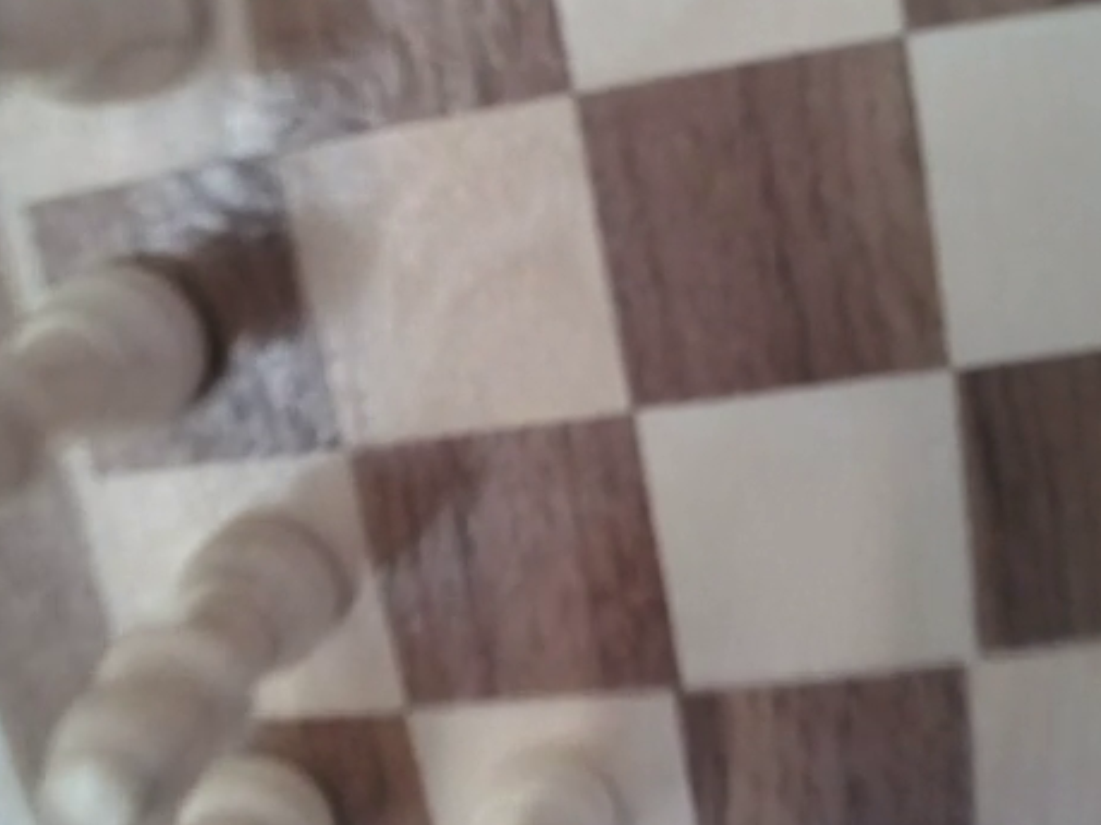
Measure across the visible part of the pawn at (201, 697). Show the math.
Real size: about 1.4 cm
Edge pixels: (128, 633), (241, 733)
Size in pixels = sqrt((241 - 128)^2 + (733 - 633)^2) = 151 px
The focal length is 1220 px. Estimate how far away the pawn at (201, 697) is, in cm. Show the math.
Distance from the camera = focal length * real size / size in pixels = 1220 * 1.4 / 151 = 11.3 cm
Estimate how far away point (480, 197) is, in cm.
11.4
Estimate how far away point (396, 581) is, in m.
0.126
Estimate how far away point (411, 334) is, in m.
0.119
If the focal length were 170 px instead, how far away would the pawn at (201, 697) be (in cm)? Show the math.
Distance from the camera = focal length * real size / size in pixels = 170 * 1.4 / 151 = 1.6 cm
